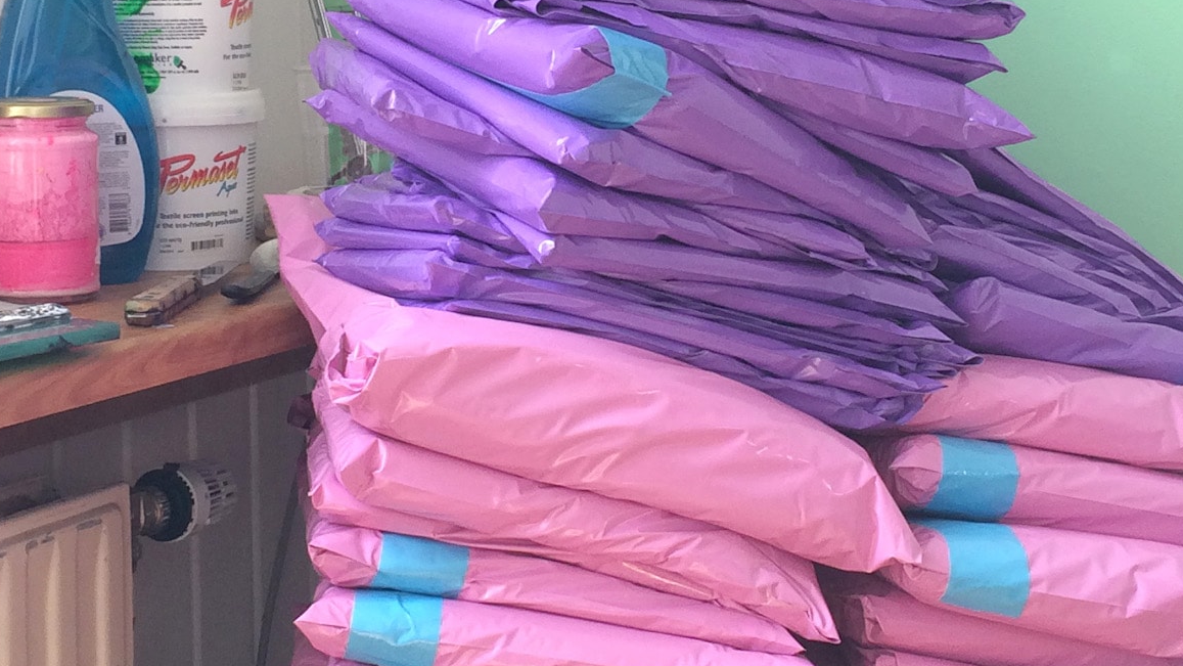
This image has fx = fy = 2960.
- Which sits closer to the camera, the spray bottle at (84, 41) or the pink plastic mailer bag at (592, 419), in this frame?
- The pink plastic mailer bag.
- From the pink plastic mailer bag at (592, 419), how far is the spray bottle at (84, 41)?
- 475 mm.
